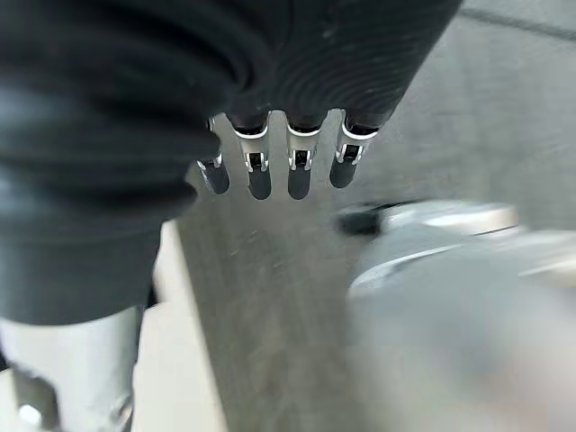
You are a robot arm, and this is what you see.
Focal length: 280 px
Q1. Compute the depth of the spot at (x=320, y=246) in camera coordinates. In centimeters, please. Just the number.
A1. 64.0

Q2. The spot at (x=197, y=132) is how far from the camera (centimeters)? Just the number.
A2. 5.9

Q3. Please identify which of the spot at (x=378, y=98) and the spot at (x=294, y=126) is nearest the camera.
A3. spot at (x=378, y=98)

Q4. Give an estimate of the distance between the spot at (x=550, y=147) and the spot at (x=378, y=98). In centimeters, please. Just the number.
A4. 64.6

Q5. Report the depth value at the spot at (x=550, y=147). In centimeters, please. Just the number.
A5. 50.4

